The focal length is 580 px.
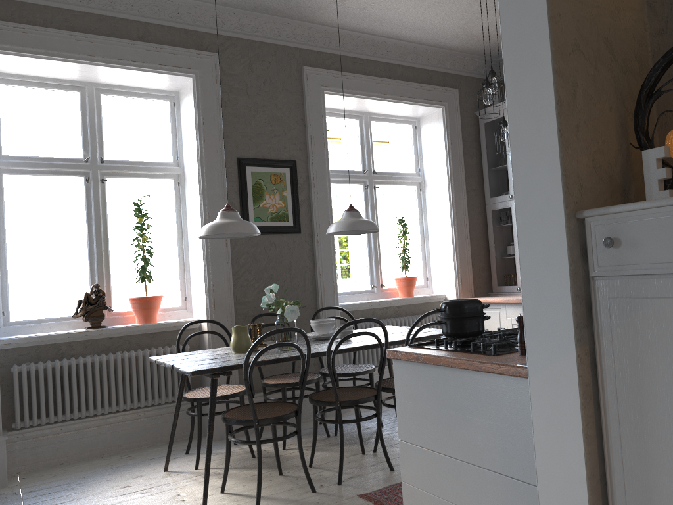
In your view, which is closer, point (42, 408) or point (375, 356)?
point (42, 408)

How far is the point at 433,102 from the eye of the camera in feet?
18.9

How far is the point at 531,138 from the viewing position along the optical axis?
64.3 inches

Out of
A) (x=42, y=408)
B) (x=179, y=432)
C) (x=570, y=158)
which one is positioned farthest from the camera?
(x=179, y=432)

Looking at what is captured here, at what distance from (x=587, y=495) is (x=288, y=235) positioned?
11.8 ft

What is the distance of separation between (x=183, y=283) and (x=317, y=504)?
7.77ft

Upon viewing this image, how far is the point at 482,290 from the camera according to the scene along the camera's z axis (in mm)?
5968

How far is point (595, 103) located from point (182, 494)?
2927 millimetres

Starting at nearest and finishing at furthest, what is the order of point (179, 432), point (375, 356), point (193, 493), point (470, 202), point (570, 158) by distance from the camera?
point (570, 158)
point (193, 493)
point (179, 432)
point (375, 356)
point (470, 202)

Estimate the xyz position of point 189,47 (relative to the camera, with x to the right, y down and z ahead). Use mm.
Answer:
(-1328, -1585, 4492)

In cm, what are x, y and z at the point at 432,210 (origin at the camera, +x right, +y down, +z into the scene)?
(74, -44, 602)

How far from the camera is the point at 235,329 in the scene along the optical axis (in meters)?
3.64

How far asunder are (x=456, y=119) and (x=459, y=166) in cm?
48

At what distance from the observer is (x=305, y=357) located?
3360mm

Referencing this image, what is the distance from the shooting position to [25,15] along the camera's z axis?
12.8 feet

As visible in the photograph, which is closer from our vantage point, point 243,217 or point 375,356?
point 243,217

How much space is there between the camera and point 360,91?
5282mm

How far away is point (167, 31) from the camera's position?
4.41 metres

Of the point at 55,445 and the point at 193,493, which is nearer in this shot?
the point at 193,493

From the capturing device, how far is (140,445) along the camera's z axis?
428cm

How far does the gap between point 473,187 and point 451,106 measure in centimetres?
85

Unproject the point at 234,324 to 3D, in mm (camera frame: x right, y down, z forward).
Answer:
(-983, 556, 4493)

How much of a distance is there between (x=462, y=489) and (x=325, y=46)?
163 inches
